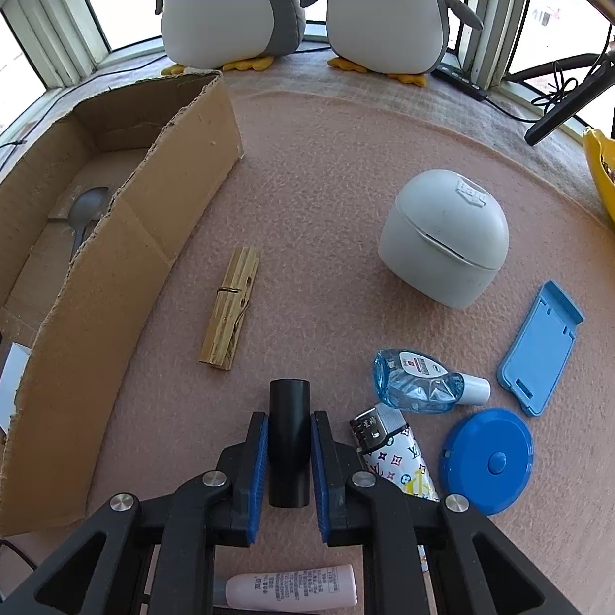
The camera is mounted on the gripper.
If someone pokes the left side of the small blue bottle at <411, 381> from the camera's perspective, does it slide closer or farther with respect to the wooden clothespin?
Farther.

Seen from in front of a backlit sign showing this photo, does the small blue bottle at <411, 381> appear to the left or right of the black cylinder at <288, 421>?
Right.

